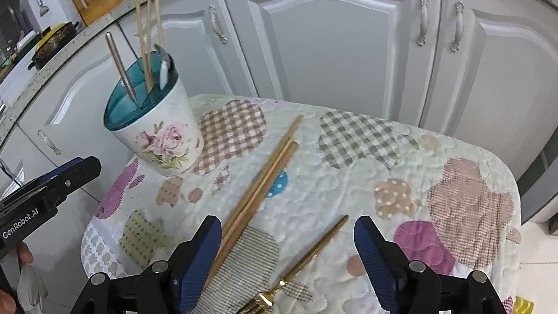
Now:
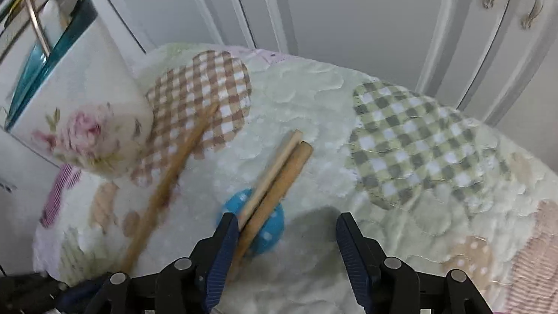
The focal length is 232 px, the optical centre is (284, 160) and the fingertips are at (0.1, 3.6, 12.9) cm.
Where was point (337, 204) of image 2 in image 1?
[313, 168]
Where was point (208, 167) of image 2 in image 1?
[245, 160]
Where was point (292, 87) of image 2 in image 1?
[288, 118]
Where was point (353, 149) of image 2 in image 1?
[320, 144]
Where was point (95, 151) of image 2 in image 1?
[174, 151]
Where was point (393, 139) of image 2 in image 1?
[341, 137]
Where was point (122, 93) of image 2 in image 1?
[190, 120]
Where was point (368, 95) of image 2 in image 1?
[328, 118]
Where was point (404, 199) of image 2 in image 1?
[348, 163]
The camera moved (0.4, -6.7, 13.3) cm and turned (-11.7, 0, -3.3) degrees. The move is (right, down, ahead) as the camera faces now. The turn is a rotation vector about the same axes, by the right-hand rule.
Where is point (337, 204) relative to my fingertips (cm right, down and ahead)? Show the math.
In image 1: (313, 168)
Lens distortion: small
Corrected for the turn = (313, 168) rotated by (11.7, 0, 3.3) degrees = (314, 122)
Shift in y = 122 - 204 = -82 px
Pixels from centre = 122 - 160 = -38 px
Depth = (focal length · move down - pixels from centre · move ahead) / shift = (232 · (-6.7) - (-38) · 13.3) / (-82) = (-1554.4 - (-505.4)) / (-82) = -1049 / (-82) = 12.8 cm
Right of the camera = (x - centre x) · depth / focal length = (337 - 284) · 12.8 / 232 = 2.9 cm
Down from the camera = (y - centre y) · depth / focal length = (204 - 160) · 12.8 / 232 = 2.4 cm
Offset = (right, down, depth) - fingertips = (2.9, 2.4, 12.8) - (0.1, 3.6, 12.9) = (2.8, -1.2, -0.1) cm
Between the fingers? maybe
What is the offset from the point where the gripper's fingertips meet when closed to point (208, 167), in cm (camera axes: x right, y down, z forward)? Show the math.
In image 1: (245, 160)
Lens distortion: small
Corrected for the turn = (245, 160) rotated by (11.7, 0, 3.3) degrees = (246, 110)
Shift in y = 110 - 167 = -57 px
Pixels from centre = 110 - 160 = -50 px
Depth = (focal length · move down - pixels from centre · move ahead) / shift = (232 · (-6.7) - (-50) · 13.3) / (-57) = (-1554.4 - (-665)) / (-57) = -889.4 / (-57) = 15.6 cm
Right of the camera ≈ -5.3 cm
Down from the camera ≈ 0.5 cm
Offset = (right, down, depth) - fingertips = (-5.3, 0.5, 15.6) - (0.1, 3.6, 12.9) = (-5.4, -3.1, 2.7) cm
Between the fingers? no
